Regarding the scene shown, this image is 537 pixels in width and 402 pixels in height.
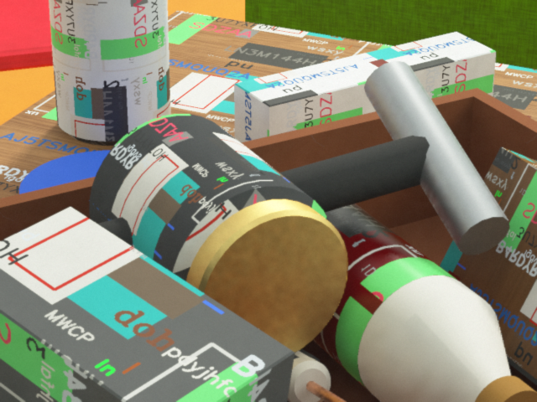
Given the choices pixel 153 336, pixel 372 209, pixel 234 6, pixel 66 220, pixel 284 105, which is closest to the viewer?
pixel 153 336

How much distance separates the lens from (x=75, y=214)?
0.610m

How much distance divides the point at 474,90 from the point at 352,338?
23.7cm

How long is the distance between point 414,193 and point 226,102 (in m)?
0.217

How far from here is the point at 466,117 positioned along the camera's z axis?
2.867 ft

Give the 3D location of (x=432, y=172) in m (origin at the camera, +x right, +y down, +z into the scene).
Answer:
(0.079, -0.014, 0.729)

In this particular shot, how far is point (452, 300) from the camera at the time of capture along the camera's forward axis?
26.76 inches

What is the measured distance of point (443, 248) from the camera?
2.815 feet

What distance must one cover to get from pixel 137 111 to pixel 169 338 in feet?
1.439

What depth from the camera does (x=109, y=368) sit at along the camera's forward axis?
0.536 metres

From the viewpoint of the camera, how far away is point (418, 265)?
70.5 cm

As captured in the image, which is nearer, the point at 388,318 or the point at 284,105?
the point at 388,318

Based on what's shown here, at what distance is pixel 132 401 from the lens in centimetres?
52.4

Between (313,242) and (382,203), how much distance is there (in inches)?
8.05

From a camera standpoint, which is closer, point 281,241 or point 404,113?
point 281,241

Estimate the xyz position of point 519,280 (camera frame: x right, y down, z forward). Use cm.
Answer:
(12.0, 3.8, 72.6)

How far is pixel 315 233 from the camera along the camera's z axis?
668mm

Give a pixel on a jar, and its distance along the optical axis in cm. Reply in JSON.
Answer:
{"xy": [225, 224], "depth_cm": 65.5}
